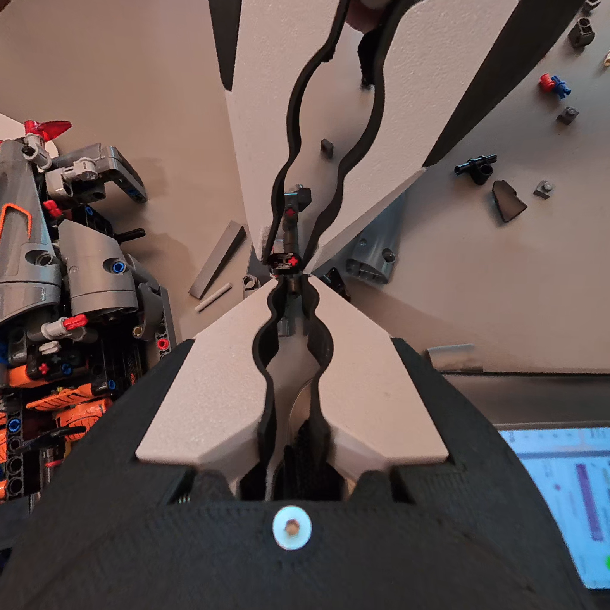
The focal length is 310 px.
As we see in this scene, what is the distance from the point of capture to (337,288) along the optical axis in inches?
6.64

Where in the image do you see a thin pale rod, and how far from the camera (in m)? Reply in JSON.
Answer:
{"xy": [213, 297], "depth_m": 0.173}

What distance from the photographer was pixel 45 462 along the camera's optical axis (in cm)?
12.1

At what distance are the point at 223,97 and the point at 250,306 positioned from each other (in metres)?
0.18

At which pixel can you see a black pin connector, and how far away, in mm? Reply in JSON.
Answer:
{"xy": [476, 169], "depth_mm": 183}

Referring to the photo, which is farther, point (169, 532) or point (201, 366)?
point (201, 366)

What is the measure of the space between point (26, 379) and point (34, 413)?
2.7 cm

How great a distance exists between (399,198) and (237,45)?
0.12 meters

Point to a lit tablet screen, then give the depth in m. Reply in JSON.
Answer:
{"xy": [586, 511], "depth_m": 0.130}

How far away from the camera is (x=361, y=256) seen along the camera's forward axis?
163 millimetres

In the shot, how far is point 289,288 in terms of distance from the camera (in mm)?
143

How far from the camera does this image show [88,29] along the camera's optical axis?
0.23 metres

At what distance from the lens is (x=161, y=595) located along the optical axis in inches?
1.61

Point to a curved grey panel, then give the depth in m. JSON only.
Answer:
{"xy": [375, 257], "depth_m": 0.164}

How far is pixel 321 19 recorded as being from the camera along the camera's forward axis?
8.2 centimetres

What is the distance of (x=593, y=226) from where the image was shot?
0.18 meters

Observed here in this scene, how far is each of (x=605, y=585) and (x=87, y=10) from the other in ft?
1.50

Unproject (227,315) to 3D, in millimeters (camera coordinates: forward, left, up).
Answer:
(104, 27, -3)

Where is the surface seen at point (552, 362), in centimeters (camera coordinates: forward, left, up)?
(16.1, -12.4, -2.9)

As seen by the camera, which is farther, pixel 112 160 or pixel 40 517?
pixel 112 160

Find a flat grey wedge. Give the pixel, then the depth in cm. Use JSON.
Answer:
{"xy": [218, 259], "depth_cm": 17.6}

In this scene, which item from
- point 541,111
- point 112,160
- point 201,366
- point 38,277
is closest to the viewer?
point 201,366

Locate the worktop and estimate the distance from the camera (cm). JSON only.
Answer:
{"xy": [486, 302], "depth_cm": 17.0}
